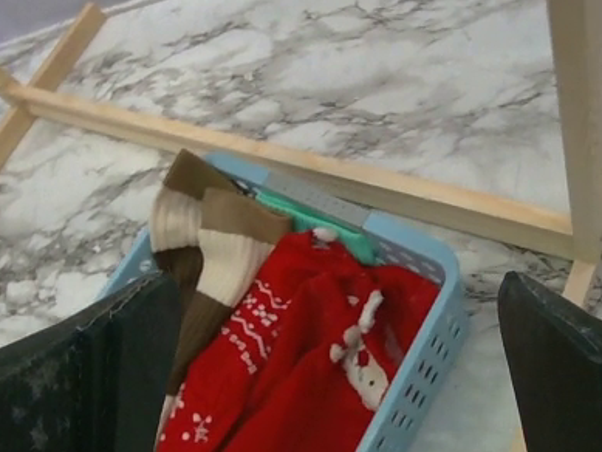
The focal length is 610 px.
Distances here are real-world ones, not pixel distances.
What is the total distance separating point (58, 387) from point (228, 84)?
1.661ft

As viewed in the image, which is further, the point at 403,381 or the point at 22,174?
the point at 22,174

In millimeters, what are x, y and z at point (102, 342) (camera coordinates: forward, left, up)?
(109, 34, -20)

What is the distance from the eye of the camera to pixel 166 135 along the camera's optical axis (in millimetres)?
524

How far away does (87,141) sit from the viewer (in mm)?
627

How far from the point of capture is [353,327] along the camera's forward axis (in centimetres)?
36.3

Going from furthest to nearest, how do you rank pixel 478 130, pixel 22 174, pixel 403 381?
1. pixel 22 174
2. pixel 478 130
3. pixel 403 381

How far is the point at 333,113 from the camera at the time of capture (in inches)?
19.75

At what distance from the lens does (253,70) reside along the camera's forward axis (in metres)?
0.568

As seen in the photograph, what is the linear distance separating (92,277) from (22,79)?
1.077 feet

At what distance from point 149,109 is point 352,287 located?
1.096 feet

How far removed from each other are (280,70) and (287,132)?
0.073 m

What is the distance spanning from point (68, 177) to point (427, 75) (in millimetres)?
362

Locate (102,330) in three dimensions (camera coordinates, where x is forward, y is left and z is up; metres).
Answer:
(0.110, 0.034, -0.018)

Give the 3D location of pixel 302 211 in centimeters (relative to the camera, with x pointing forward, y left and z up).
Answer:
(37.8, -0.2, 0.9)

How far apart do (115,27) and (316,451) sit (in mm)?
546

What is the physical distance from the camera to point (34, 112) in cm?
67.0

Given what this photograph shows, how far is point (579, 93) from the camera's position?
0.691 feet

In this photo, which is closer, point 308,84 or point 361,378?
point 361,378

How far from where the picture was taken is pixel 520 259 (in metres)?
0.378

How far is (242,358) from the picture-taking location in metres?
0.356

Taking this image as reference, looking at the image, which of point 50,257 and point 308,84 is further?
point 50,257

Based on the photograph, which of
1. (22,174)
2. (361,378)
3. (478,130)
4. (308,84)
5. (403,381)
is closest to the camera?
(403,381)
